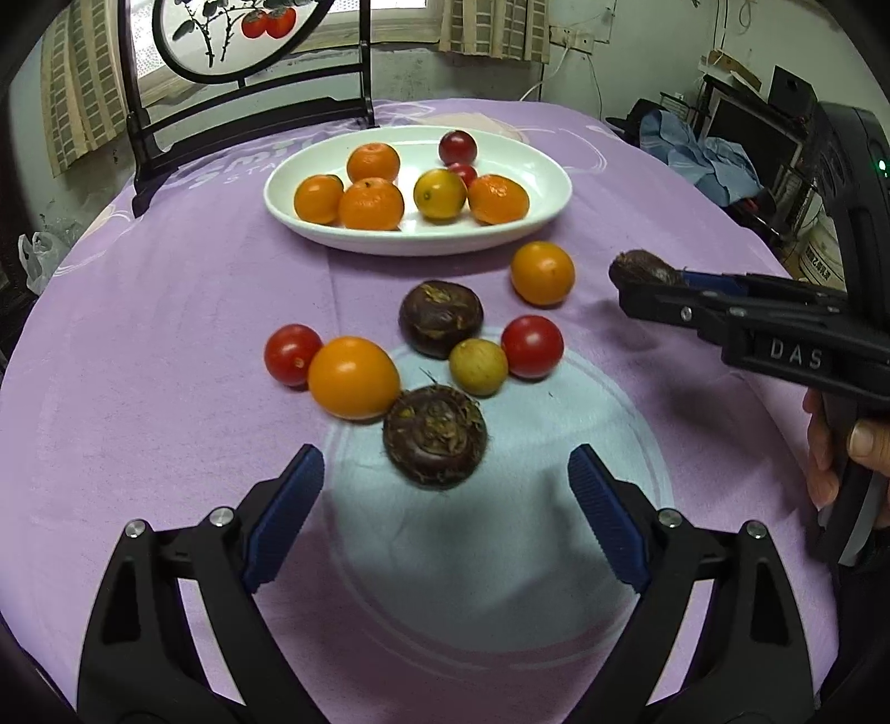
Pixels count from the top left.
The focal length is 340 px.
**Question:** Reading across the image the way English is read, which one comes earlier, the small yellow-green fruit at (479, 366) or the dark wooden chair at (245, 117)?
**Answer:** The dark wooden chair.

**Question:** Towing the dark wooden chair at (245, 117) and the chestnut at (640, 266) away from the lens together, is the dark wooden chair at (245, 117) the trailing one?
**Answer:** No.

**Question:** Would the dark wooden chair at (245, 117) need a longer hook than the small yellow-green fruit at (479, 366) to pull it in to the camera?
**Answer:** Yes.

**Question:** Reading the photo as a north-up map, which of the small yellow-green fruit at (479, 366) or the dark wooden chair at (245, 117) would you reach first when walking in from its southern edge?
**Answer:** The small yellow-green fruit.

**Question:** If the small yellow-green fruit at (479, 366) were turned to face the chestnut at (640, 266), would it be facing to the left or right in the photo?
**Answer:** Right.

